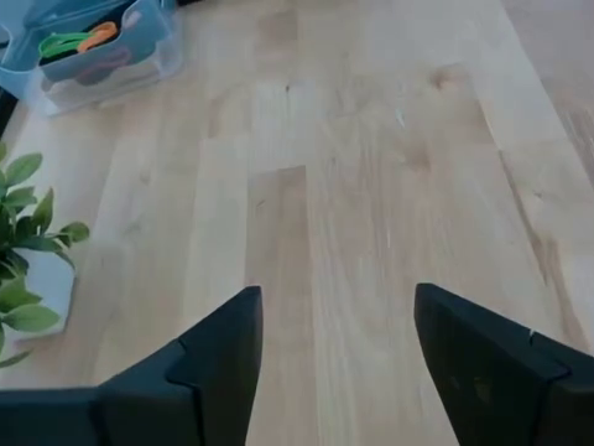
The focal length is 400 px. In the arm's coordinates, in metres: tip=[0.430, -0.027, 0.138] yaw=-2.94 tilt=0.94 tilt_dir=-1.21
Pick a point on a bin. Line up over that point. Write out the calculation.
Bin: pixel (86, 50)
Going straight down, the gripper lands at: (372, 393)
Offset right in the picture ~ -0.240 m
Offset up in the picture ~ 0.311 m
Picture right, in the arm's axes = (cos(yaw), sin(yaw)) = (cos(-2.94), sin(-2.94)) = (-0.980, -0.200)
Picture up, in the arm's axes = (-sin(yaw), cos(yaw)) = (0.200, -0.980)
Move = offset right * picture right + offset up * picture up = -0.240 * (-0.980, -0.200) + 0.311 * (0.200, -0.980) = (0.297, -0.257) m
New position = tip + move = (0.430, -0.027) + (0.297, -0.257) = (0.727, -0.284) m
Length of the move = sqrt(0.297**2 + (-0.257)**2) = 0.393 m
Already lined up (within 0.02 m)? 0.393 >= 0.02, so no
